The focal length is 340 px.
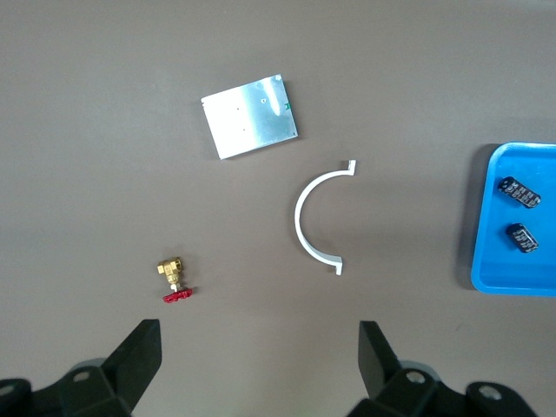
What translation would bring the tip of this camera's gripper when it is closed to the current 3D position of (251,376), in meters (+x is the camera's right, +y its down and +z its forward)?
(-0.047, 0.258, 0.488)

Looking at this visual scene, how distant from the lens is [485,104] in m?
0.561

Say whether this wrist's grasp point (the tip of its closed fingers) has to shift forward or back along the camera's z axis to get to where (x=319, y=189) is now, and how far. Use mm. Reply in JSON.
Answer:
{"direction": "forward", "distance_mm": 422}

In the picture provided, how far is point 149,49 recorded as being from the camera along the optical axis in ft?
1.787

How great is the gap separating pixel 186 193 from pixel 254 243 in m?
0.148

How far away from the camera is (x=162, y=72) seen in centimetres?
55.1

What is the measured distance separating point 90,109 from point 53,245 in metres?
0.254

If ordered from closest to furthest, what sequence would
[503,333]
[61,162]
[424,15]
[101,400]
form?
[101,400]
[424,15]
[61,162]
[503,333]

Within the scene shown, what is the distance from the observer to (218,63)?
54.9 cm

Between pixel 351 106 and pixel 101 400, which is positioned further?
pixel 351 106

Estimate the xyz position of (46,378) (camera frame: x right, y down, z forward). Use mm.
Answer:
(-457, 324, 651)

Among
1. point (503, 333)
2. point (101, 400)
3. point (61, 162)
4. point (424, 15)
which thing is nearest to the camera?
point (101, 400)

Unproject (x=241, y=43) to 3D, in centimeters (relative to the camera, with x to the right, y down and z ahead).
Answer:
(-6.4, -27.3, 54.3)

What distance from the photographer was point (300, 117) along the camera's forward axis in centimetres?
56.4

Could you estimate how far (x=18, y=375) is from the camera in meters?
0.649

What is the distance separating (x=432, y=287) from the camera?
61.9 cm

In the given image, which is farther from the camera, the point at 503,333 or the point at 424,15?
the point at 503,333

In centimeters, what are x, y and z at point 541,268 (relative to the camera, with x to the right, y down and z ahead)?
(47.7, 10.2, 61.0)

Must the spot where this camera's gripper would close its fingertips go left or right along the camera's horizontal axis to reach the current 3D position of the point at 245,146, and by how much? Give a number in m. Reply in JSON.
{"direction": "left", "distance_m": 0.046}

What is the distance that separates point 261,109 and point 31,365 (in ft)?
2.142

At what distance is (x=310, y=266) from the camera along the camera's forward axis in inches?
24.06

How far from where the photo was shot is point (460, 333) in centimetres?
63.6

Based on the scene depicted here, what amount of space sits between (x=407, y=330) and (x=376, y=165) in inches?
12.55

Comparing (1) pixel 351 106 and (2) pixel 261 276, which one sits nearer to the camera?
(1) pixel 351 106

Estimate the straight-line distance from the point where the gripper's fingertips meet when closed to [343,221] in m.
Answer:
0.451

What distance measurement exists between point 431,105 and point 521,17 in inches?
7.49

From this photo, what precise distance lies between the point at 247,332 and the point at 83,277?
31.8 cm
